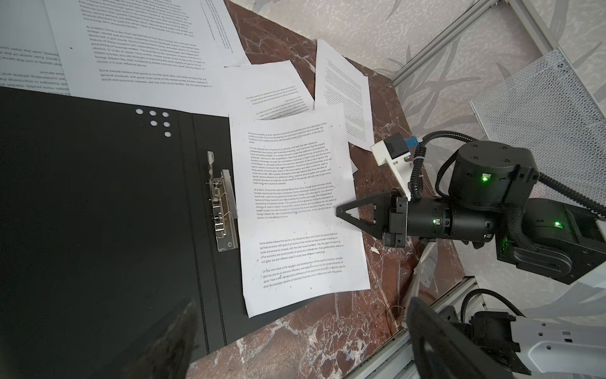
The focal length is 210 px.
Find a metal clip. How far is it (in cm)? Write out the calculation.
Position in the image: (222, 190)
Opposite edges: (211, 201), (234, 198)
Apparent size = sqrt((234 - 211)**2 + (201 - 198)**2) = 23 px
Actual size ~ 3.1 cm
Depth = focal length * actual size / apparent size = 210 * 3.1 / 23 = 28.3 cm
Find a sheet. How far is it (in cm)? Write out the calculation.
Position in the image: (301, 249)
Opposite edges: (280, 118), (308, 297)
Apparent size = sqrt((308 - 280)**2 + (297 - 118)**2) = 181 px
Actual size ~ 30.0 cm
Depth = focal length * actual size / apparent size = 210 * 30.0 / 181 = 34.8 cm
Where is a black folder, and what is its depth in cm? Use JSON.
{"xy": [108, 243], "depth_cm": 22.6}
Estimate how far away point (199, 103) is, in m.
0.34
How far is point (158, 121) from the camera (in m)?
0.29
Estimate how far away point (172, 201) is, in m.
0.27
